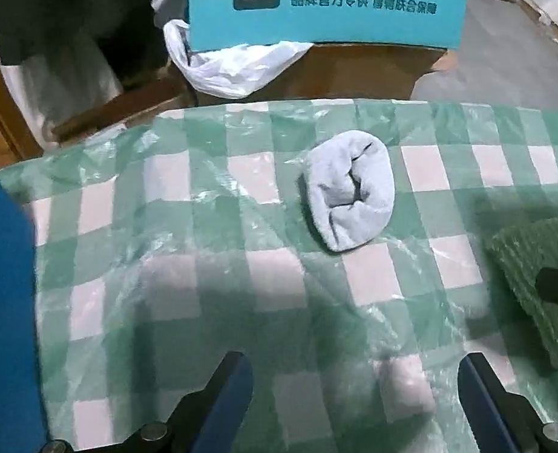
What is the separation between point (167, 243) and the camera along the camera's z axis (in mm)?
197

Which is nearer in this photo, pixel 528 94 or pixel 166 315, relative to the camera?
pixel 166 315

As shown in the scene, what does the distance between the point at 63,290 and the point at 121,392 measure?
80mm

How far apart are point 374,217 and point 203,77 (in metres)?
0.30

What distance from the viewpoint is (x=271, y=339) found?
0.595 feet

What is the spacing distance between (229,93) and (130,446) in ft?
1.29

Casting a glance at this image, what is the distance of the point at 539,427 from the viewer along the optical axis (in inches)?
2.34

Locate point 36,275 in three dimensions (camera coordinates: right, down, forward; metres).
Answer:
(-0.165, 0.027, 0.209)

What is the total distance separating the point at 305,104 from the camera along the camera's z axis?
0.814 ft

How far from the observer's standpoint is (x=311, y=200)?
0.627ft

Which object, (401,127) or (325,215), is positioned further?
(401,127)

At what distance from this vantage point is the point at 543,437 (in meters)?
0.06

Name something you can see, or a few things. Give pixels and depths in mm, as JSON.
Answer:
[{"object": "worktop", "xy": [259, 240], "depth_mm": 208}, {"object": "rolled light blue sock", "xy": [350, 198], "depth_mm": 188}]

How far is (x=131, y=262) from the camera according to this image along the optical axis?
19.2cm

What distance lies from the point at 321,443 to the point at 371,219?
116 millimetres

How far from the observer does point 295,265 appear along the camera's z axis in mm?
205

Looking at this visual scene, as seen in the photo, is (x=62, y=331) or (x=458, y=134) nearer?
(x=62, y=331)

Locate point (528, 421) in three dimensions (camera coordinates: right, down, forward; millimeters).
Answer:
(56, 45, 62)
